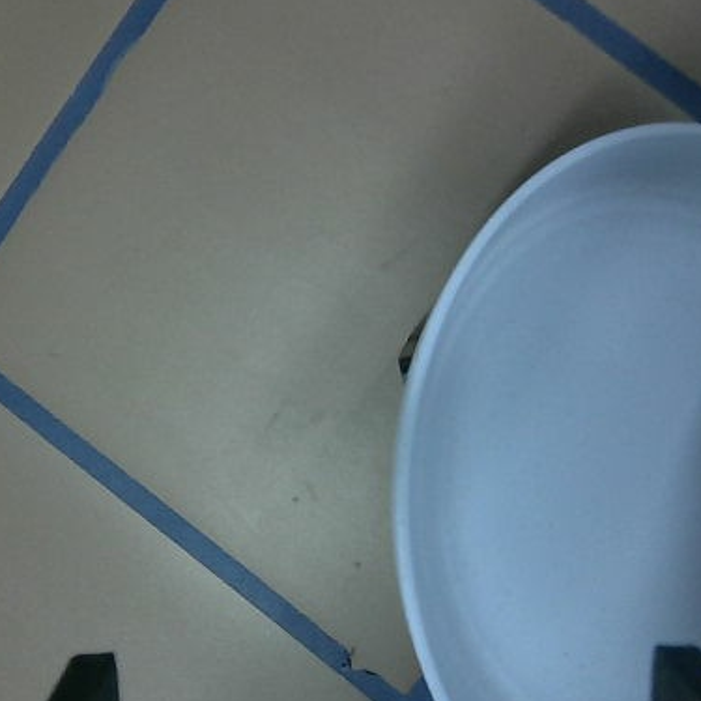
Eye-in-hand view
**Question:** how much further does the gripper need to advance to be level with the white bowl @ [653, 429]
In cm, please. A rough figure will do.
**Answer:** 14 cm

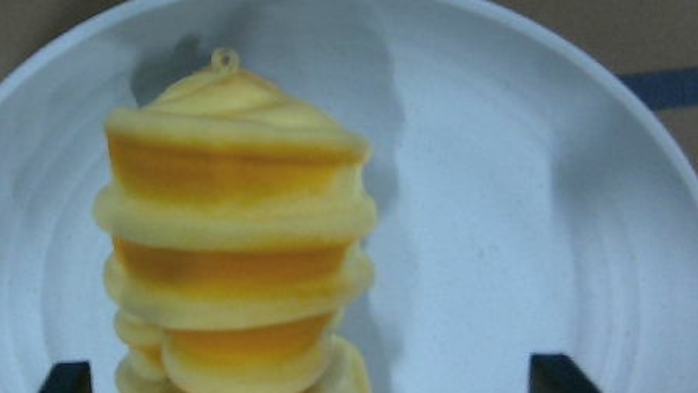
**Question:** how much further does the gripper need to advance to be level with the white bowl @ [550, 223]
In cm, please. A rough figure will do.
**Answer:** 3 cm

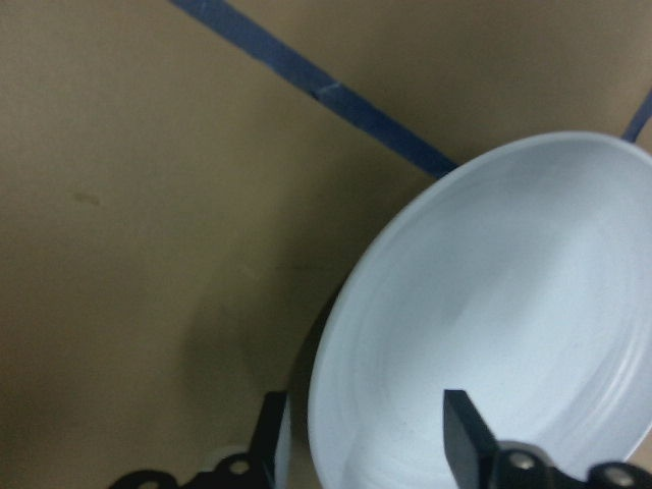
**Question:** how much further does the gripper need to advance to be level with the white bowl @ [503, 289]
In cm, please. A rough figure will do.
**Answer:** 6 cm

